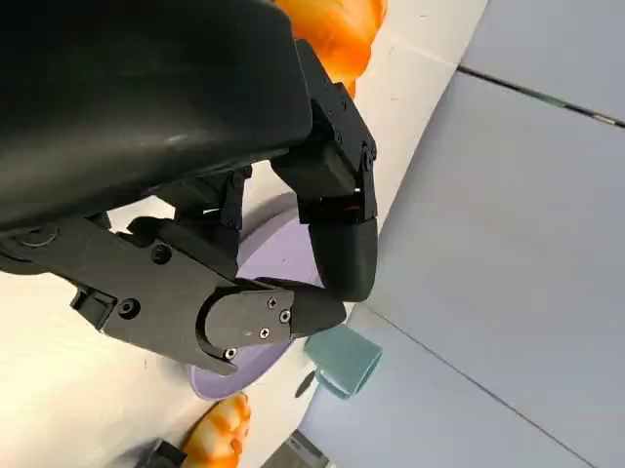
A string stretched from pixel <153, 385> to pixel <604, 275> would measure 19.8 in.
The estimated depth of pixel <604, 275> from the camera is 18.0 in.
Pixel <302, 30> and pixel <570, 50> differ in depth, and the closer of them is pixel <302, 30>.
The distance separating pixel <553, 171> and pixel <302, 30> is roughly 16.1 in.
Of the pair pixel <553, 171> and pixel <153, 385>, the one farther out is pixel <553, 171>.
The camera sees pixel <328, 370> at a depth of 19.9 in.
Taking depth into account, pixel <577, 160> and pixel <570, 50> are 5.0 in apart.
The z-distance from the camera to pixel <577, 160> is 17.9 in.
